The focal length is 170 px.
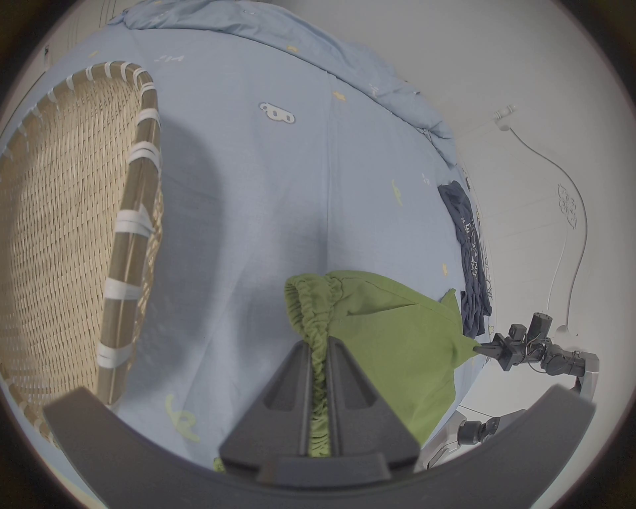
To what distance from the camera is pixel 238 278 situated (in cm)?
13.2

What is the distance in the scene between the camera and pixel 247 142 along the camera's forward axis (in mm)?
158

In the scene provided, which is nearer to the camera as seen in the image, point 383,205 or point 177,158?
point 177,158

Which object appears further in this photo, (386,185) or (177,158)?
(386,185)

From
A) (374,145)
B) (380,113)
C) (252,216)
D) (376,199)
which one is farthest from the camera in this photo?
(380,113)

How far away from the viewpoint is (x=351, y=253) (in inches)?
7.86

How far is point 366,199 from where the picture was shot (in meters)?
0.236

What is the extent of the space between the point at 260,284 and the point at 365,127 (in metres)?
0.352

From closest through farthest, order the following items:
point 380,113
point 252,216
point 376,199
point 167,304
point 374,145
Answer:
1. point 167,304
2. point 252,216
3. point 376,199
4. point 374,145
5. point 380,113

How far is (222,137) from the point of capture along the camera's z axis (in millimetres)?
144

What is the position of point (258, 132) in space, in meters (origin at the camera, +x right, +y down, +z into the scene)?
(-0.069, -0.141, 0.167)

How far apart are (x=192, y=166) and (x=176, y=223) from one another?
5.8 cm

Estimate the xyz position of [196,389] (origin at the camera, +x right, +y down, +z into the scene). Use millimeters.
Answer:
(-97, 108, 95)

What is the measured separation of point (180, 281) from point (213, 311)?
0.035 m

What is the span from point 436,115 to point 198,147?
0.835 metres

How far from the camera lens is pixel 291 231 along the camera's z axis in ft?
0.542

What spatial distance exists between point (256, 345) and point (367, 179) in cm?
26.0

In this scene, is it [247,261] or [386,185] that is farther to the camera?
[386,185]

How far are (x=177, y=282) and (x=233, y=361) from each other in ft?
0.252

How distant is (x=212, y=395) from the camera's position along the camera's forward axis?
10.0 centimetres

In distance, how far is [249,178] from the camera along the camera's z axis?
0.153 m

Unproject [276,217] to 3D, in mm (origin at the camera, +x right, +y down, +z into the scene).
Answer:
(-40, -35, 160)

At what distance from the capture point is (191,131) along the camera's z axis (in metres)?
0.127
